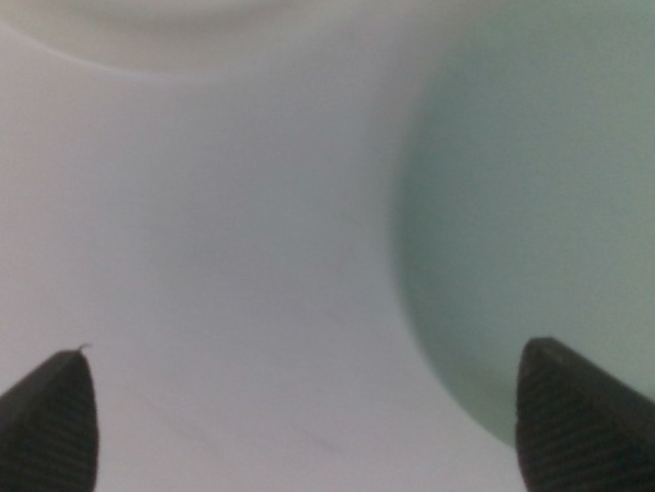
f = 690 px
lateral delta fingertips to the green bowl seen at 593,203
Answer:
11.3 centimetres to the right
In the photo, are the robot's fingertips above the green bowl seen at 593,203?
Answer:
no
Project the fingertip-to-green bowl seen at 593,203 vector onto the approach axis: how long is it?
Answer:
14.9 centimetres
